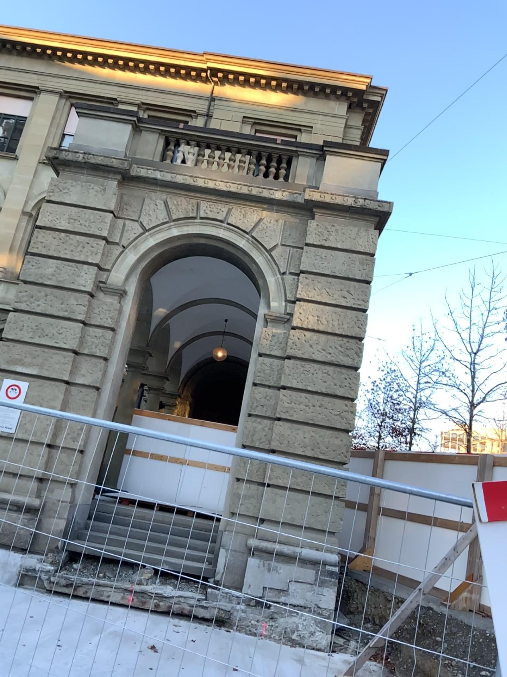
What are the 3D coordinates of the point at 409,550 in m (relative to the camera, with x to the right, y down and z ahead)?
(0.66, 0.92, 2.37)

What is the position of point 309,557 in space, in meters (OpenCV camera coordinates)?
(0.25, 1.00, 2.48)

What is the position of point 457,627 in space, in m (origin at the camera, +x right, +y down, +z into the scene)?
(0.82, 1.18, 2.25)

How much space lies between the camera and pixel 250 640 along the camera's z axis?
2408mm

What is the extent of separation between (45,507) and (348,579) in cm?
160

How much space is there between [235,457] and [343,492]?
0.54 metres

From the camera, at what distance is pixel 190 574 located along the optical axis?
8.60 ft

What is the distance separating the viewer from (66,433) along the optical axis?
9.96 feet

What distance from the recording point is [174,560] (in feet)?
8.68

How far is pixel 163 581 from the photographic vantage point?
8.63 ft

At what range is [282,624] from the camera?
2.46 meters

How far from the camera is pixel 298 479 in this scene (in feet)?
8.46

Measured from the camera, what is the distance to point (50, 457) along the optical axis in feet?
9.90

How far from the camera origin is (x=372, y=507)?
8.11 ft
